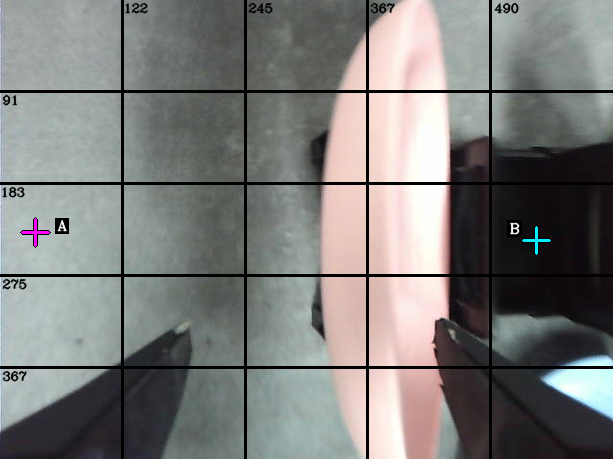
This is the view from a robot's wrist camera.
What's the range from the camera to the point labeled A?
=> 24.9cm
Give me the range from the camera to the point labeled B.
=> 30.0cm
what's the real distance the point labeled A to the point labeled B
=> 31.5cm
